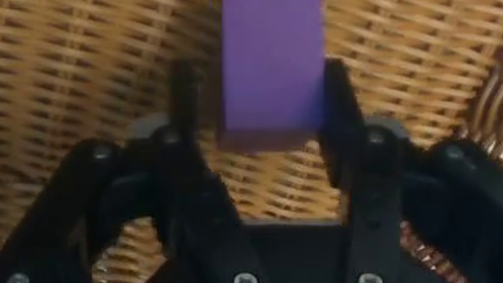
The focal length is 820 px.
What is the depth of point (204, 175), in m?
0.167
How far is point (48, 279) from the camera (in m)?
0.155
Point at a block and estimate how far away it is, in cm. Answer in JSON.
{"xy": [273, 41], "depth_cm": 22.4}
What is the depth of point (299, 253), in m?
0.150
